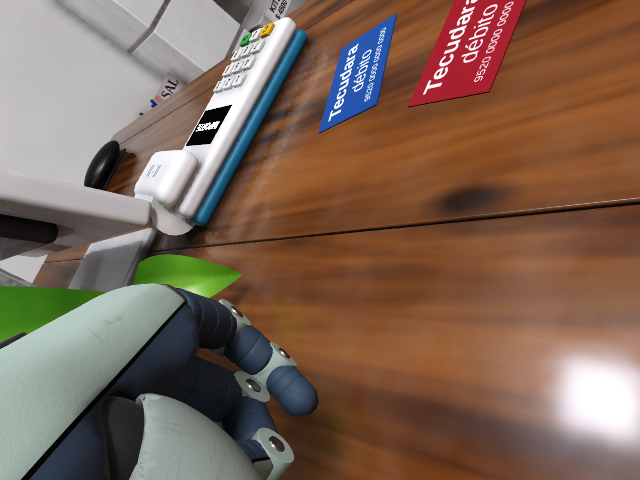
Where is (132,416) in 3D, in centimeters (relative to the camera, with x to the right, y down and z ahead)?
(-2.9, 2.7, 7.5)

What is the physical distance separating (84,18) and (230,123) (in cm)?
114.9

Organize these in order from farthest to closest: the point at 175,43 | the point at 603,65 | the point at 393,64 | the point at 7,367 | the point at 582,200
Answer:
the point at 175,43, the point at 393,64, the point at 603,65, the point at 582,200, the point at 7,367

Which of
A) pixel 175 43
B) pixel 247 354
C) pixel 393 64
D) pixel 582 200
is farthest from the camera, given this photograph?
pixel 175 43

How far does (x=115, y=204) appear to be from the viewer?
1.198 feet

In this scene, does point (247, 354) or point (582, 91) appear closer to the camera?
point (247, 354)

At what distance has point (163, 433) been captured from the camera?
0.073 meters

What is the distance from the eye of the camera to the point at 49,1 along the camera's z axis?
1247 millimetres

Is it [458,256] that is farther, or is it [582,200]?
[458,256]

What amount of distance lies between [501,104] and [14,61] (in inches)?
52.19

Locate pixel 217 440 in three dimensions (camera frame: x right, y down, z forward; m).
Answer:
(-0.017, 0.033, 0.079)

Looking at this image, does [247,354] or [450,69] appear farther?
[450,69]

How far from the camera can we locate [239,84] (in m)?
0.421

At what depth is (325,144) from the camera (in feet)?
1.088

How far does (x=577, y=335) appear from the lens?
0.156 m

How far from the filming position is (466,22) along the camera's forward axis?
0.912 feet

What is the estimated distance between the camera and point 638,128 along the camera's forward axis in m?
0.174

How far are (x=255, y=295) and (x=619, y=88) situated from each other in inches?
8.58

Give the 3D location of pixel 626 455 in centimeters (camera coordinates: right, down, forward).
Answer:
(8.4, 5.9, 13.3)

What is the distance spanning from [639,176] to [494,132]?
70 millimetres

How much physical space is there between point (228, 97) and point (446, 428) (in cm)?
35.0

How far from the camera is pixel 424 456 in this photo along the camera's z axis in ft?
0.573

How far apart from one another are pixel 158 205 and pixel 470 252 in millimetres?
275
